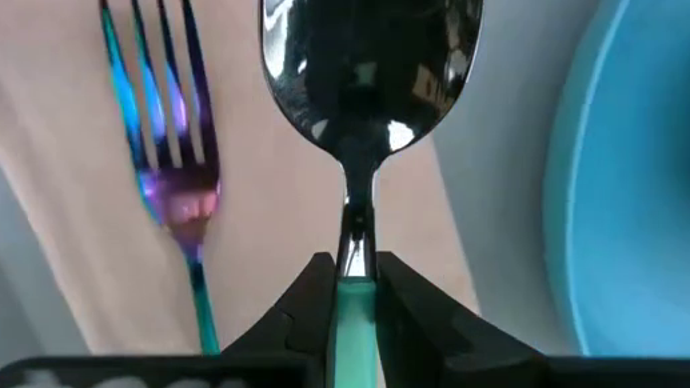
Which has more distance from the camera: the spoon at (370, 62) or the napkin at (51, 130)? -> The napkin lies farther out.
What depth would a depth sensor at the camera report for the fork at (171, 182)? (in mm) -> Roughly 120 mm from the viewpoint.
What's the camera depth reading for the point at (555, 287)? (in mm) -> Maybe 152 mm.
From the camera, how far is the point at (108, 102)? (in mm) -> Estimated at 111 mm.
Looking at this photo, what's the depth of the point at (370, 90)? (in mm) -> Approximately 86 mm.
